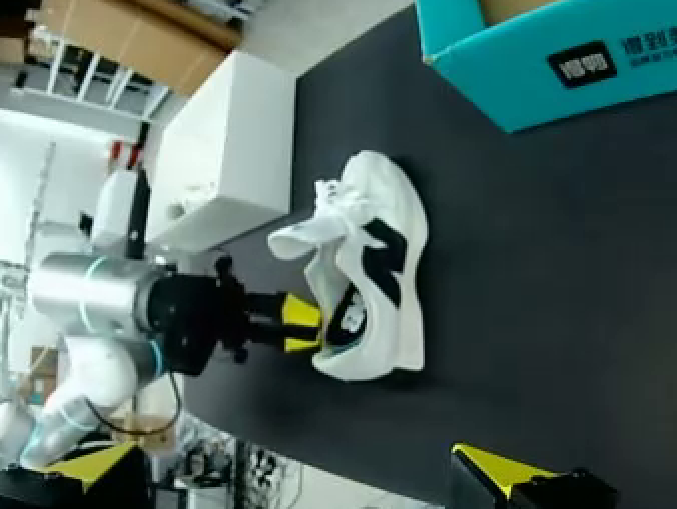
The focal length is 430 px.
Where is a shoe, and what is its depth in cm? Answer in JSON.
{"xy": [369, 281], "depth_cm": 44.7}
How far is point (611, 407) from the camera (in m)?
0.292
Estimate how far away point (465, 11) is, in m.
0.384
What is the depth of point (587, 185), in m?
0.330
